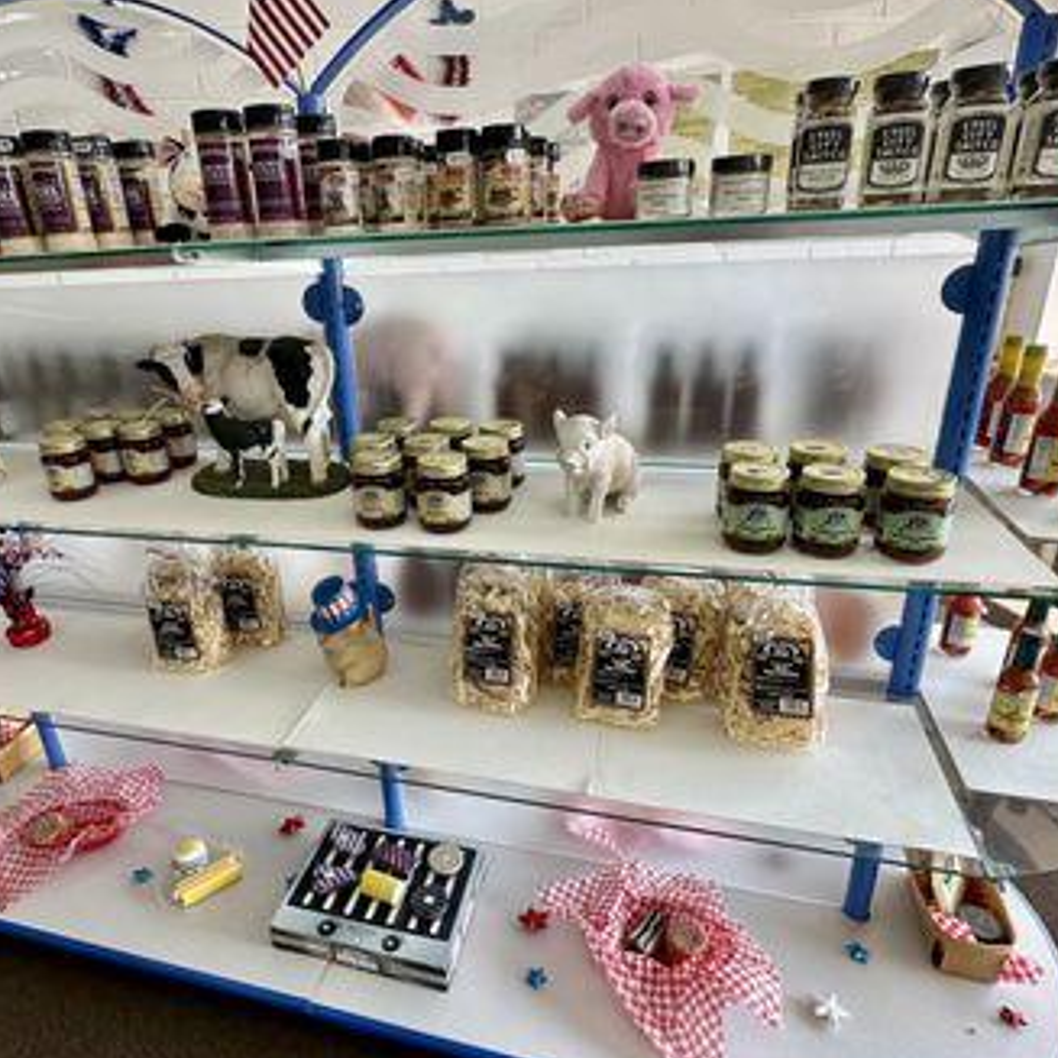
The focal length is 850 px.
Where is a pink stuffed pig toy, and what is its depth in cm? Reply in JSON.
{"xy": [622, 137], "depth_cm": 87.3}
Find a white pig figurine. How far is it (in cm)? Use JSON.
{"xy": [596, 464], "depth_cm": 96.9}
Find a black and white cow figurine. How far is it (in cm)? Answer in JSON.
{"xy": [257, 383], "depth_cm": 109.8}
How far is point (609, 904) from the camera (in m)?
1.215
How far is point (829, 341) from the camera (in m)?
1.116
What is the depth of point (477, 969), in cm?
119.4
